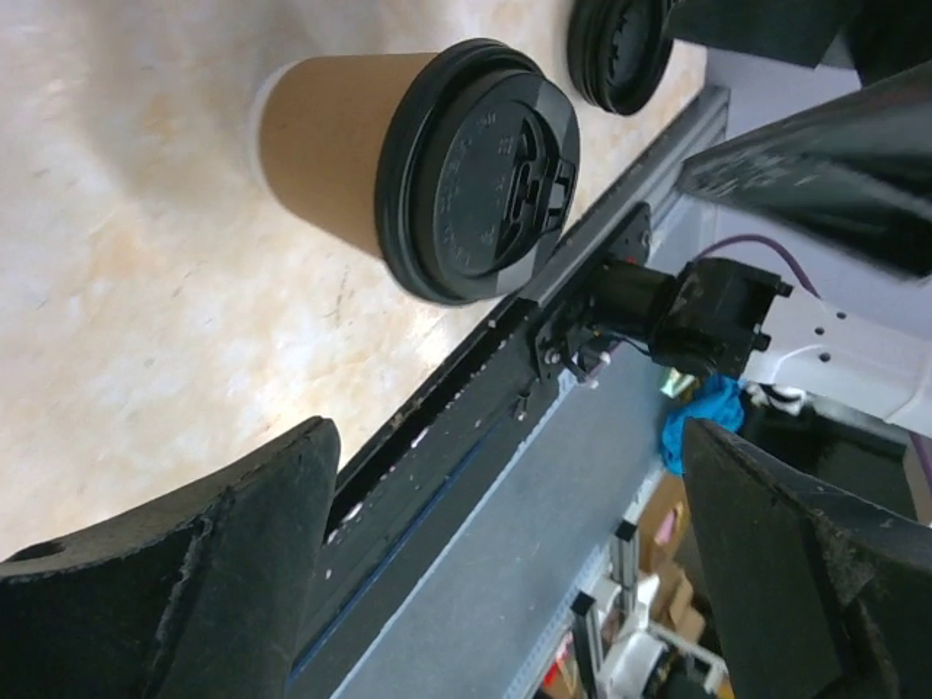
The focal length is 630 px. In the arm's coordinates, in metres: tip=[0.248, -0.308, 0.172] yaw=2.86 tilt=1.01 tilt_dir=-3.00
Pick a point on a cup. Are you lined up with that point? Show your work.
Cup: at (417, 144)
Going straight down, the gripper lands at: (145, 279)
Offset right in the picture ≈ 0.042 m
Offset up in the picture ≈ 0.052 m
Picture right, in the arm's axes = (cos(yaw), sin(yaw)) = (cos(2.86), sin(2.86)) = (-0.961, 0.278)
Picture up, in the arm's axes = (-sin(yaw), cos(yaw)) = (-0.278, -0.961)
Move = offset right × picture right + offset up × picture up = 0.042 × (-0.961, 0.278) + 0.052 × (-0.278, -0.961) = (-0.055, -0.038) m
Target = tip + move = (0.248, -0.308) + (-0.055, -0.038) = (0.193, -0.346) m
Distance to move = √((-0.055)² + (-0.038)²) = 0.067 m
Lined up (within 0.02 m)? 0.067 ≥ 0.02, so no
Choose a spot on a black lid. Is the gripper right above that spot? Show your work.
Black lid: at (476, 171)
Going straight down, the gripper lands at: (145, 279)
Offset right in the picture ≈ 0.061 m
Offset up in the picture ≈ 0.042 m
Picture right, in the arm's axes = (cos(yaw), sin(yaw)) = (cos(2.86), sin(2.86)) = (-0.961, 0.278)
Picture up, in the arm's axes = (-sin(yaw), cos(yaw)) = (-0.278, -0.961)
Move = offset right × picture right + offset up × picture up = 0.061 × (-0.961, 0.278) + 0.042 × (-0.278, -0.961) = (-0.070, -0.023) m
Target = tip + move = (0.248, -0.308) + (-0.070, -0.023) = (0.178, -0.331) m
Distance to move = √((-0.070)² + (-0.023)²) = 0.074 m
Lined up (within 0.02 m)? 0.074 ≥ 0.02, so no
